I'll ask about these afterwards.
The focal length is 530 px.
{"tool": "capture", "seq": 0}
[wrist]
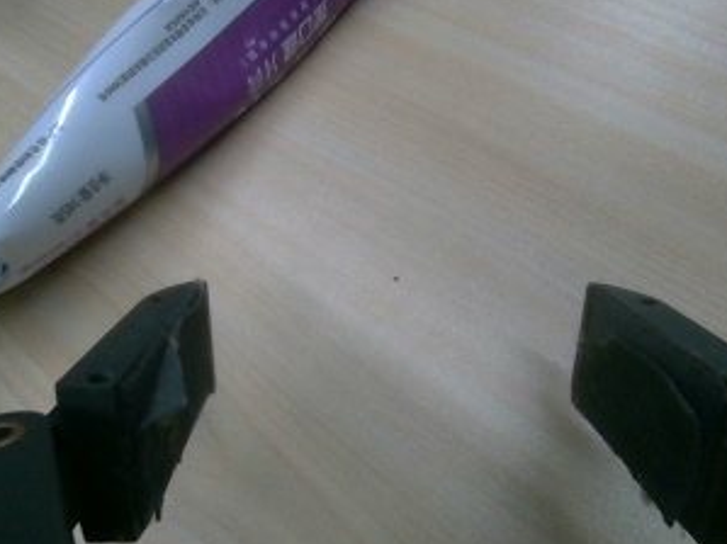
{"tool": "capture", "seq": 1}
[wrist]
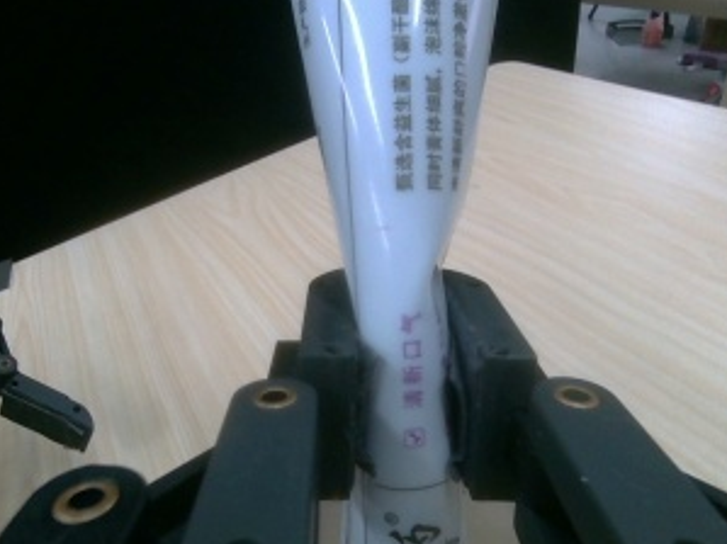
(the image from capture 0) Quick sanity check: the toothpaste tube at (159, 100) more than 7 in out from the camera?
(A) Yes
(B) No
B
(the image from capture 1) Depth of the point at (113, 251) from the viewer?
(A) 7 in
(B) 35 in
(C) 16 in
C
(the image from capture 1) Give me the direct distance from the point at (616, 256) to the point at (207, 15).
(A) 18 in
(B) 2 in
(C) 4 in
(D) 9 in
A
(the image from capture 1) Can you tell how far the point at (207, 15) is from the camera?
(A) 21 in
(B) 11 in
A
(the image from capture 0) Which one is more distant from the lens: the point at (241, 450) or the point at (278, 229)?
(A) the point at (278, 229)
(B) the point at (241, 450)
A
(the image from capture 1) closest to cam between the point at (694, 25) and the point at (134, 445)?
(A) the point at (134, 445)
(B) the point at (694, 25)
A
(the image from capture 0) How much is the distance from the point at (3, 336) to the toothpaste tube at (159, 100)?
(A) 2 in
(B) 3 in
B
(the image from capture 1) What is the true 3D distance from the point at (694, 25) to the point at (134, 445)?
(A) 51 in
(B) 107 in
B
